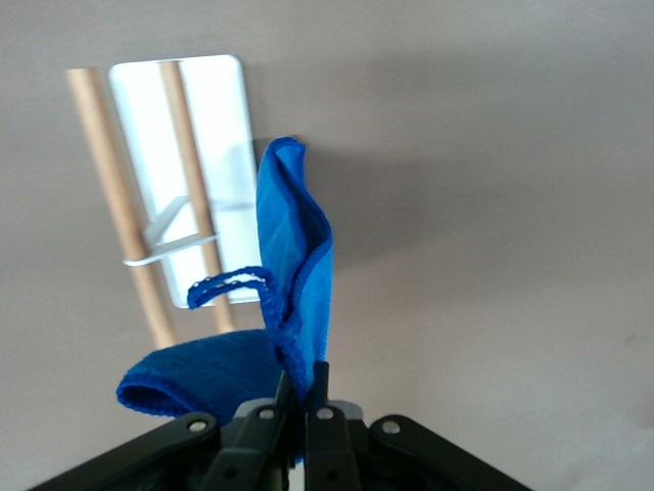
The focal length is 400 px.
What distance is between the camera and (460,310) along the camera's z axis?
0.464 m

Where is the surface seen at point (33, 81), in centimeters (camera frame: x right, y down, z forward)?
(-25.0, -14.2, 33.1)

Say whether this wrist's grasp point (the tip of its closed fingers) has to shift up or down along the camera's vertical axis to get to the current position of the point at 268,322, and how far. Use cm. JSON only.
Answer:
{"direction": "up", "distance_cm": 3.3}

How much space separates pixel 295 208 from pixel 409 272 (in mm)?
261

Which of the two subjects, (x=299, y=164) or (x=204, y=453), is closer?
(x=204, y=453)

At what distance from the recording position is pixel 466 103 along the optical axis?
36.7cm

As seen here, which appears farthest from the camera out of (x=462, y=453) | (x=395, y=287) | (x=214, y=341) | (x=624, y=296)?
(x=624, y=296)

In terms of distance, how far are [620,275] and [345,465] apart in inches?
19.78

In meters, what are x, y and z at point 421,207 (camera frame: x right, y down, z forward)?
(0.094, -0.044, 0.406)

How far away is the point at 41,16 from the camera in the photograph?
313 mm

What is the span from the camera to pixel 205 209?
27.7 centimetres

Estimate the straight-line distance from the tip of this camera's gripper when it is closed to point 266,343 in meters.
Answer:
0.041

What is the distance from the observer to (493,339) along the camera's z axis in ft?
1.594

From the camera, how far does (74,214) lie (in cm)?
37.9

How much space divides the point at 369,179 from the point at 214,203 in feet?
0.500

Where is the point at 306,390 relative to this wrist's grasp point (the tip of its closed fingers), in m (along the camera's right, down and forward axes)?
(0.002, -0.014, -0.028)

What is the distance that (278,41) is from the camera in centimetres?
33.3

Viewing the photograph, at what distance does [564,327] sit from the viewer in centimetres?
48.8

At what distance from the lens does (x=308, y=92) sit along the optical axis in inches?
13.85

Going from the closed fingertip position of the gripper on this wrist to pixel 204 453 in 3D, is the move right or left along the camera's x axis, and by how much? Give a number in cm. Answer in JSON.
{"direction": "left", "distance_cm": 2.4}

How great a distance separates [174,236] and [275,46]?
7.66 inches

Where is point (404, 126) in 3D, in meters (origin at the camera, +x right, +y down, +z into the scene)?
(0.069, -0.116, 0.371)

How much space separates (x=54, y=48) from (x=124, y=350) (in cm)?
30.7

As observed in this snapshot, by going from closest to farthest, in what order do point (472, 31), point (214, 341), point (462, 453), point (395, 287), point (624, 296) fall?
1. point (462, 453)
2. point (214, 341)
3. point (472, 31)
4. point (395, 287)
5. point (624, 296)

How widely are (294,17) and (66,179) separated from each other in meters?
0.253

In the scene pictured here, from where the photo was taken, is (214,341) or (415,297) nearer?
(214,341)

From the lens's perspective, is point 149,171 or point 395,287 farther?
point 395,287
